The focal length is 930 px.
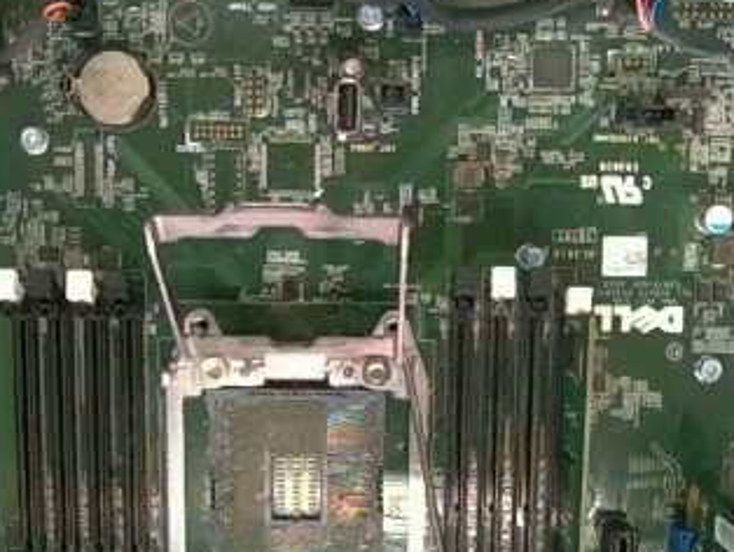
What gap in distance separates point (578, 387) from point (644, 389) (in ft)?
0.117

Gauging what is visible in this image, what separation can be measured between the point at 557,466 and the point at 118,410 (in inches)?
5.15

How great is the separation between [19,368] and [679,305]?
0.194 metres

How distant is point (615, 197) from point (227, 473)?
13.9cm

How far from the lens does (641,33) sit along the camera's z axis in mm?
267

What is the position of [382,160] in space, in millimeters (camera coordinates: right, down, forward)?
(5, -33, 269)

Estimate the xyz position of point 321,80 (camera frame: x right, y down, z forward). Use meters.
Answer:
(-0.013, -0.055, 0.269)

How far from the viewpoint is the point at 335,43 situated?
0.268 meters

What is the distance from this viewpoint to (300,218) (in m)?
0.270

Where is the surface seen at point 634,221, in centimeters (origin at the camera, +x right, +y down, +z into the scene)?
(7.8, -1.6, 26.9)

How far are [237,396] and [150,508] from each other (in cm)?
4.4

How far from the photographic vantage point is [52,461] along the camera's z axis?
27.2 centimetres

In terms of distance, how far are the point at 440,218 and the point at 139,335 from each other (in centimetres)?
9.3

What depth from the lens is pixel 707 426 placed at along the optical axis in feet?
0.891

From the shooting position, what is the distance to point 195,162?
27.0 cm

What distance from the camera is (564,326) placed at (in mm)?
261

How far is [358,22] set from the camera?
0.267 metres

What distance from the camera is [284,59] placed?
0.881 ft
